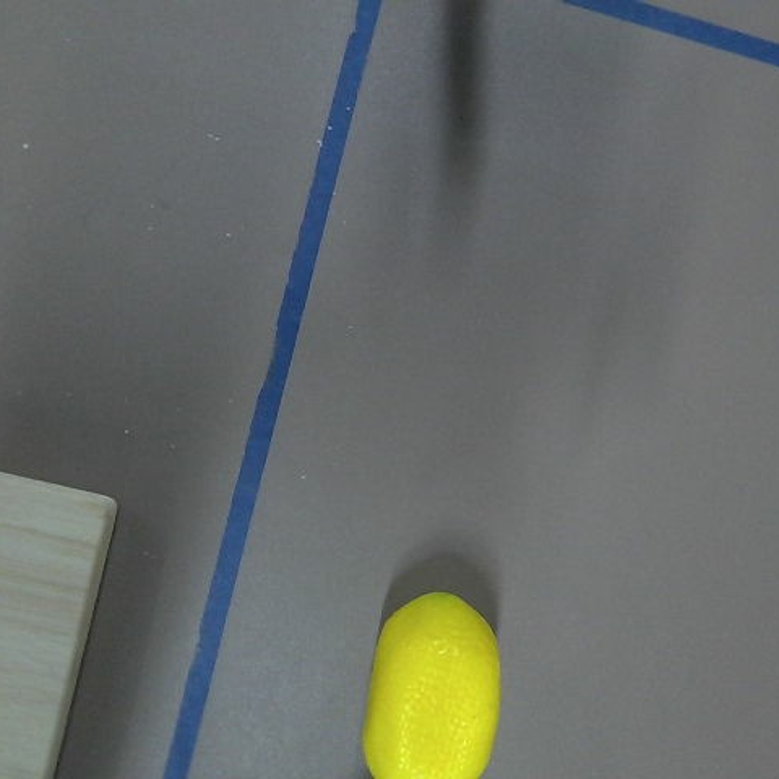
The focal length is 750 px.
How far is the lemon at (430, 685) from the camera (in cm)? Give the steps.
Real size: about 5.1 cm
Edges: (370, 685), (500, 685)
Apparent size = 500 - 370 = 130 px
Depth = focal length * real size / apparent size = 750 * 5.1 / 130 = 29.4 cm
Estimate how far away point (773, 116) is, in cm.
34.0
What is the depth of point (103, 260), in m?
0.318
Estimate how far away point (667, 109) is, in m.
0.336
